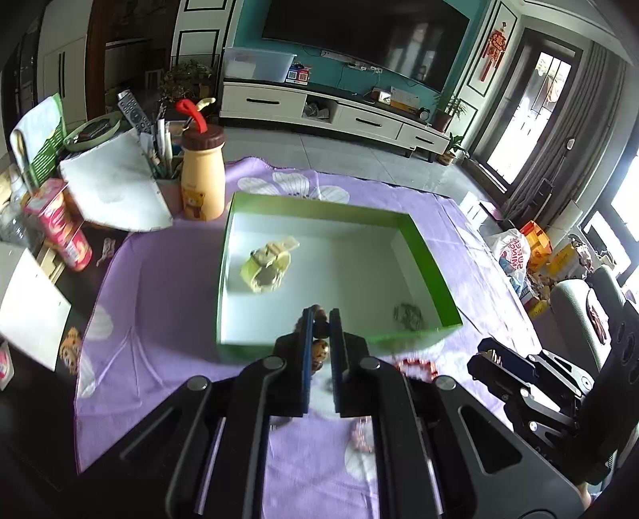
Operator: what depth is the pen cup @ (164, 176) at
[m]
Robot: Approximately 0.309 m
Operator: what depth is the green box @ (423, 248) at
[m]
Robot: Approximately 0.345 m
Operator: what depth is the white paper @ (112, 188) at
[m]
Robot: Approximately 0.254 m
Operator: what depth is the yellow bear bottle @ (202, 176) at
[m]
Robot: Approximately 0.303 m
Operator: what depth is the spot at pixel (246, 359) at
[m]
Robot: Approximately 0.218 m
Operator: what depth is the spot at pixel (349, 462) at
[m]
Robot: Approximately 0.189 m
